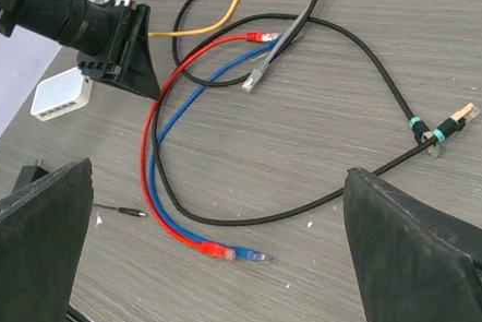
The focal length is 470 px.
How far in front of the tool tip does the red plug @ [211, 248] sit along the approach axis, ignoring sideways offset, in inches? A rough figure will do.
5 in

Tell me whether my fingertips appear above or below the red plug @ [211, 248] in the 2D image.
above

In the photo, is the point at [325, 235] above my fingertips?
no

